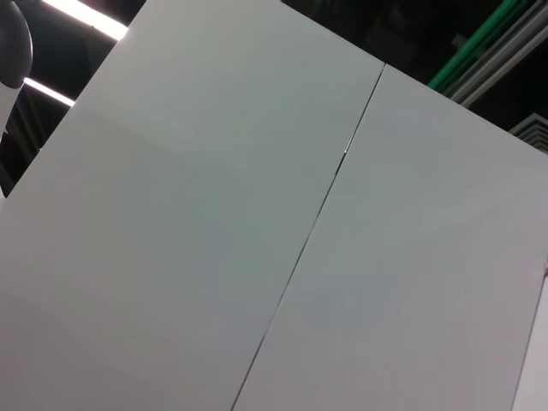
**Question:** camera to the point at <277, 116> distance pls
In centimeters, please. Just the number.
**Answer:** 79.6

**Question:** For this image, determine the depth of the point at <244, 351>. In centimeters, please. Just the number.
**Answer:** 70.4

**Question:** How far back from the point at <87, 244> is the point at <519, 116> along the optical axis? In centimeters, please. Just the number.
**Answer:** 238.4

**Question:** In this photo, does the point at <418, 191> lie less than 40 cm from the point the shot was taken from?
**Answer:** No

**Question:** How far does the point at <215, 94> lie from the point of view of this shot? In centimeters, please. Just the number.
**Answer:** 78.1

